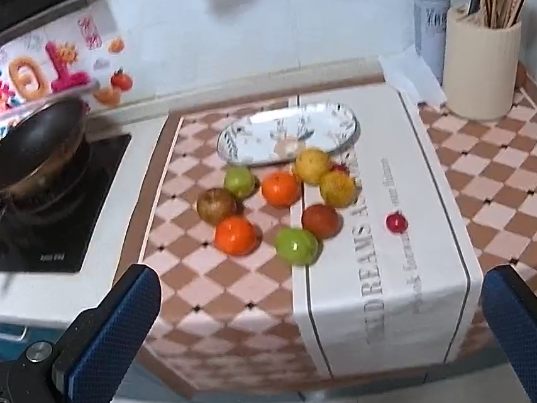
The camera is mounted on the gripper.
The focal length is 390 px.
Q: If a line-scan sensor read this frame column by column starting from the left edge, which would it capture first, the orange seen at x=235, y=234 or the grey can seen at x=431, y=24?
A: the orange
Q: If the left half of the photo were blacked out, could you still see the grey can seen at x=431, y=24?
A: yes
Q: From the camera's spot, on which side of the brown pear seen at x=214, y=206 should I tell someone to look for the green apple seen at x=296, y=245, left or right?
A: right
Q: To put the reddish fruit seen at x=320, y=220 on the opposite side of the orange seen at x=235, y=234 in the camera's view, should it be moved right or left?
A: left
